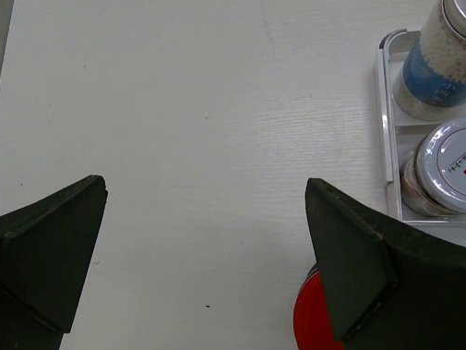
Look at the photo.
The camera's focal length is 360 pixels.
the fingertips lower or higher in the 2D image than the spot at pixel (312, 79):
lower
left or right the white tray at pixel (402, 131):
right
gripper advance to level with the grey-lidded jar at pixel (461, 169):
4.7 cm
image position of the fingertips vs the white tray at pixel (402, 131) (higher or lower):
lower
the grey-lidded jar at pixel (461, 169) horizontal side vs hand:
right
